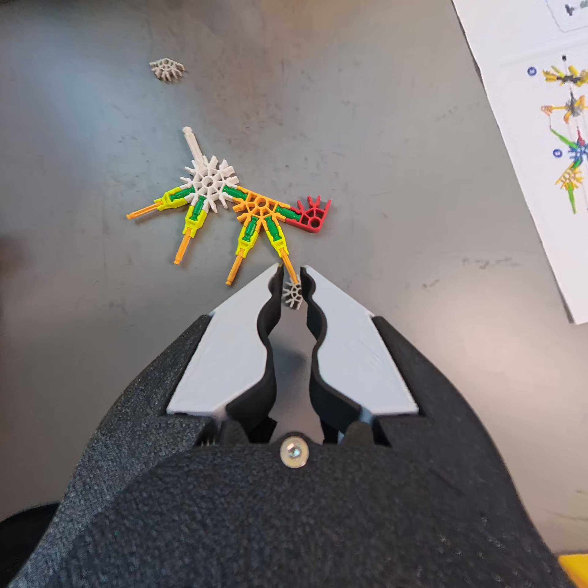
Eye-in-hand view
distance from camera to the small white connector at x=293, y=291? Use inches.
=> 6.4 in
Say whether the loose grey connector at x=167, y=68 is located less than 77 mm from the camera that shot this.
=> No
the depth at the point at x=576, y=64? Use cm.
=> 17.6 cm
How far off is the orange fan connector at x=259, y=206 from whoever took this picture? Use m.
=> 0.163 m
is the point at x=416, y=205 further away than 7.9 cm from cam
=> Yes
